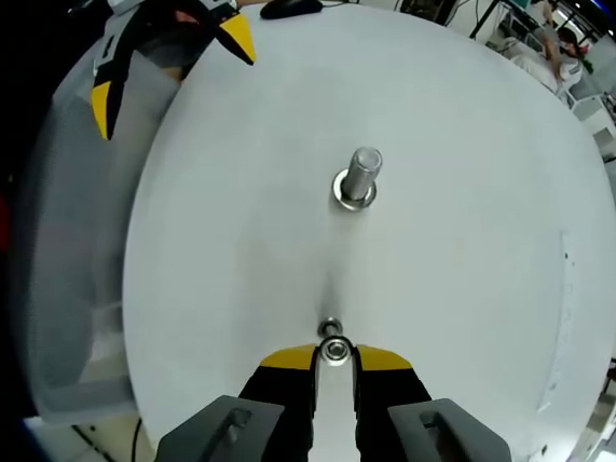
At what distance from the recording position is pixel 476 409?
144mm

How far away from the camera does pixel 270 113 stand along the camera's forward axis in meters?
0.215

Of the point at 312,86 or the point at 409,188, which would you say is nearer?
the point at 409,188

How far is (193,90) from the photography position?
233 millimetres

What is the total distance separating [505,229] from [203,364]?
340mm

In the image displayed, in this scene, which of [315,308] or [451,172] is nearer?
[315,308]

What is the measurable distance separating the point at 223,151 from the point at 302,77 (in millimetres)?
128

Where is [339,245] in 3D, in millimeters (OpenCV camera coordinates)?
(25, 12, 186)

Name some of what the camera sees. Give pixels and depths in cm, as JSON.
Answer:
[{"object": "small silver washer", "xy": [337, 351], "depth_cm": 11.5}]

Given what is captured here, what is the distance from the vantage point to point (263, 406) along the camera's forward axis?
0.054m

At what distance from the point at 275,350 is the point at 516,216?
0.980 feet

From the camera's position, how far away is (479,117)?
0.216m

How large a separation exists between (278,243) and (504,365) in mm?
285

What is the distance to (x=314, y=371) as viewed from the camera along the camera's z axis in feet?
0.249

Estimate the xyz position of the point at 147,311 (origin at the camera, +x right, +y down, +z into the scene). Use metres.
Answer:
(-0.164, 0.077, 0.179)

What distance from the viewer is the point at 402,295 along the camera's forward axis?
176 millimetres

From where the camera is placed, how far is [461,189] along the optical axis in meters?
0.194
